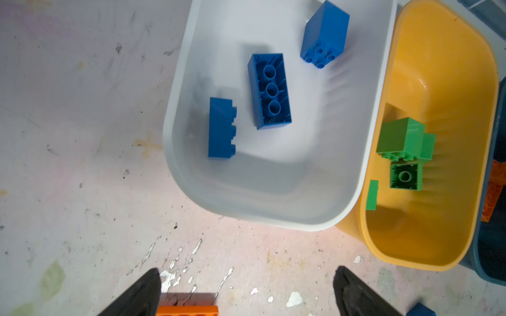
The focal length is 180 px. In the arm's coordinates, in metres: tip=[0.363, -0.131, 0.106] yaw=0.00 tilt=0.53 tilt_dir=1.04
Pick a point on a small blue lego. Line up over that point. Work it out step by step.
Small blue lego: pixel (222, 111)
Spot straight below the gripper: (219, 220)
Gap right in the picture: about -0.002 m
Gap up in the picture: about 0.097 m
Picture right, in the arm's axes = (cos(yaw), sin(yaw)) = (cos(0.00), sin(0.00)) = (1.000, 0.000)
Picture up, in the arm's axes = (-sin(yaw), cos(yaw)) = (0.000, 1.000)
Move = gap right * picture right + gap up * picture up = -0.002 * (1.000, 0.000) + 0.097 * (0.000, 1.000) = (-0.002, 0.097) m
Target = tip + move = (0.363, -0.131) + (-0.002, 0.097) = (0.361, -0.034) m
Distance to move = sqrt((-0.002)^2 + 0.097^2) = 0.097 m
Lined up before moving (within 0.02 m)? 0.097 >= 0.02, so no
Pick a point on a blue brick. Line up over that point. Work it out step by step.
Blue brick: pixel (266, 65)
Spot straight below the gripper: (219, 220)
Gap right in the picture: about 0.044 m
Gap up in the picture: about 0.147 m
Picture right, in the arm's axes = (cos(yaw), sin(yaw)) = (cos(0.00), sin(0.00)) = (1.000, 0.000)
Picture up, in the arm's axes = (-sin(yaw), cos(yaw)) = (0.000, 1.000)
Move = gap right * picture right + gap up * picture up = 0.044 * (1.000, 0.000) + 0.147 * (0.000, 1.000) = (0.044, 0.147) m
Target = tip + move = (0.363, -0.131) + (0.044, 0.147) = (0.407, 0.016) m
Distance to move = sqrt(0.044^2 + 0.147^2) = 0.153 m
Lined up before moving (within 0.02 m)? 0.153 >= 0.02, so no
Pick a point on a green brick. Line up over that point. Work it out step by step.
Green brick: pixel (406, 174)
Spot straight below the gripper: (219, 220)
Gap right in the picture: about 0.240 m
Gap up in the picture: about 0.042 m
Picture right, in the arm's axes = (cos(yaw), sin(yaw)) = (cos(0.00), sin(0.00)) = (1.000, 0.000)
Picture up, in the arm's axes = (-sin(yaw), cos(yaw)) = (0.000, 1.000)
Move = gap right * picture right + gap up * picture up = 0.240 * (1.000, 0.000) + 0.042 * (0.000, 1.000) = (0.240, 0.042) m
Target = tip + move = (0.363, -0.131) + (0.240, 0.042) = (0.603, -0.089) m
Distance to move = sqrt(0.240^2 + 0.042^2) = 0.244 m
Lined up before moving (within 0.02 m)? 0.244 >= 0.02, so no
